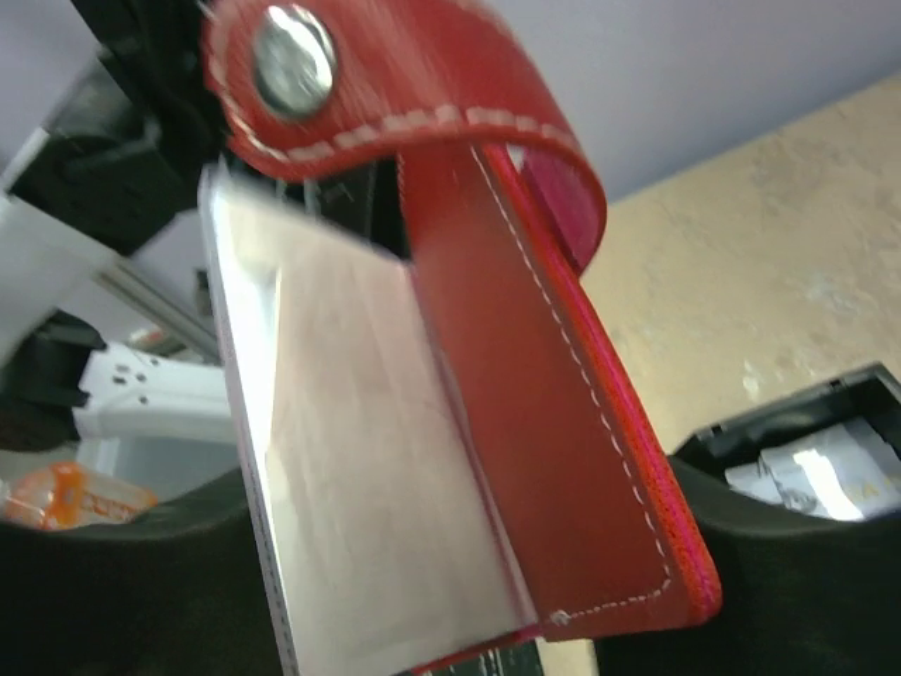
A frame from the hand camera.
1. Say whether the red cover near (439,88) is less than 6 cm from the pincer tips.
no
